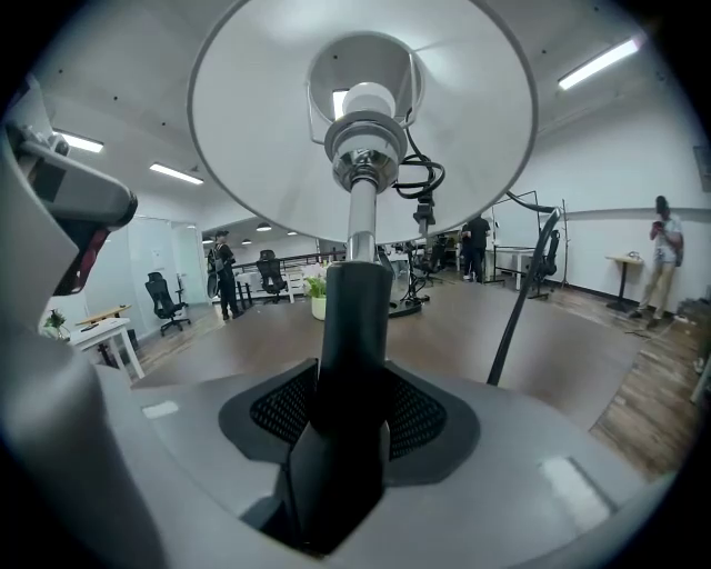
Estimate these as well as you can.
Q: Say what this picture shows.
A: A fisheye view from a robot's wrist or gripper shows a white-shaded lamp up close in an open office-like room with people standing in the background.
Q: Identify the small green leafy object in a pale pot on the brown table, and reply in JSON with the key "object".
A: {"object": "potted plant"}
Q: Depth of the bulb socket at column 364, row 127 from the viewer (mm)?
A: approx. 102mm
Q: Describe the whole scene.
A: A lamp with a wide white shade stands upright close to the camera, with a black gripper at its lower part and a brown table behind it. Around it is a bright, white-walled office or workshop with a wood-look floor, desks, black office chairs and ceiling lights. A few people are standing in the background.
